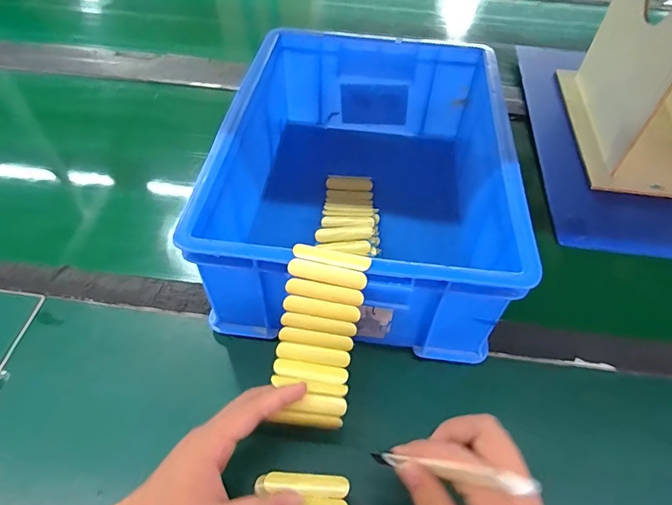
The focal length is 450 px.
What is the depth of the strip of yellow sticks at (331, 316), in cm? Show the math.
Endpoints: (351, 176), (298, 425)
Actual size ≈ 26.7 cm
Apparent size = √((351 - 298)² + (425 - 176)²) = 255 px
Depth = focal length × actual size / apparent size = 450 × 26.7 / 255 = 47.1 cm
